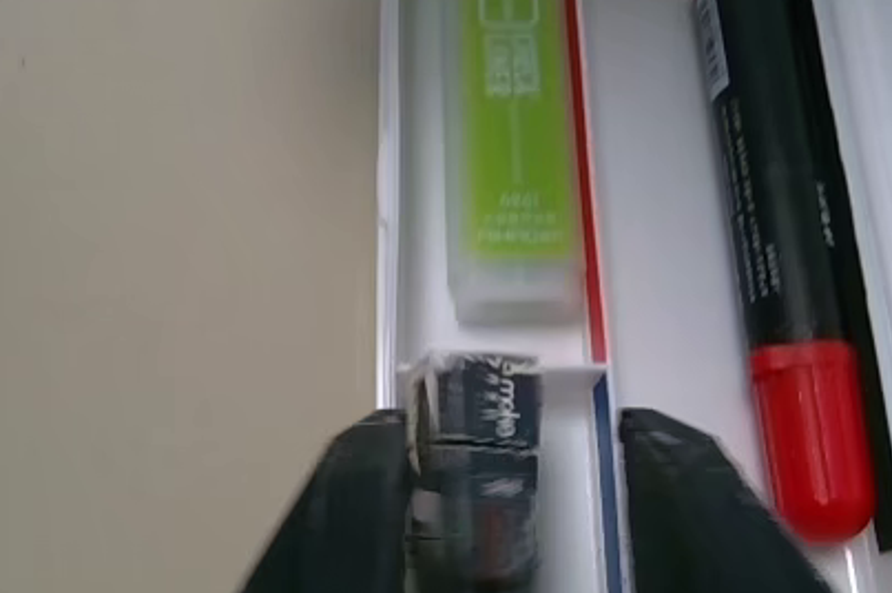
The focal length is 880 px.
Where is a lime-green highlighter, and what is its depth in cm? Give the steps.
Pixel: (510, 138)
Edges: (443, 93), (569, 88)
Size in the image = sqrt((569 - 443)^2 + (93 - 88)^2) = 126 px
Real size: about 2.5 cm
Distance from the camera = focal length * real size / size in the image = 880 * 2.5 / 126 = 17.5 cm
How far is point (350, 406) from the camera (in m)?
0.159
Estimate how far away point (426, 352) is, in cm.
15.8
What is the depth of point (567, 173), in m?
0.162
